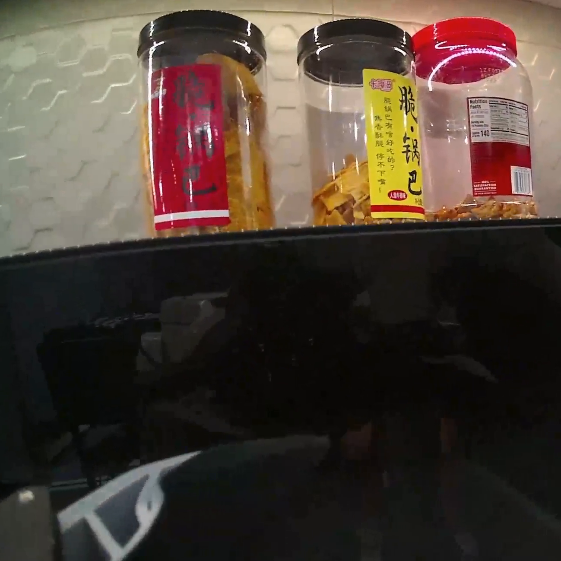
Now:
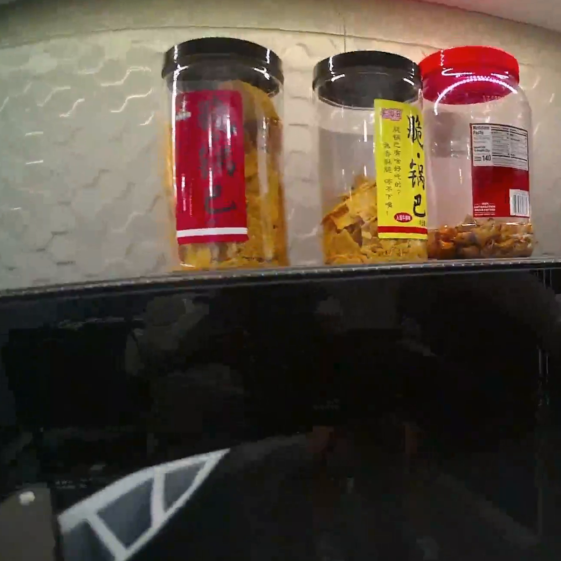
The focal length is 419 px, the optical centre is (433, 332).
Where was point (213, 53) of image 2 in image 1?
[191, 26]
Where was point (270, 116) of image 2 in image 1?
[252, 92]
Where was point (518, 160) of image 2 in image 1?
[519, 135]
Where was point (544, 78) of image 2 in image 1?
[543, 55]
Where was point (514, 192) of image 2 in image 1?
[515, 169]
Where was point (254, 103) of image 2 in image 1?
[234, 77]
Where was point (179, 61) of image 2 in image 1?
[154, 37]
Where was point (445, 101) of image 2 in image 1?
[439, 77]
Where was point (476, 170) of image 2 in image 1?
[474, 147]
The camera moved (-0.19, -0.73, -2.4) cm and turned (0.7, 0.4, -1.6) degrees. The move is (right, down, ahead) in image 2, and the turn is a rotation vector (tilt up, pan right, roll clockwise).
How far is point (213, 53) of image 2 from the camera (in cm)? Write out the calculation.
In image 1: (191, 26)
Lens distortion: too large to triangulate
Depth ~ 27.3 cm
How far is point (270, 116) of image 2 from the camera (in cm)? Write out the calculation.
In image 1: (252, 92)
Lens distortion: too large to triangulate
Depth ~ 30.9 cm
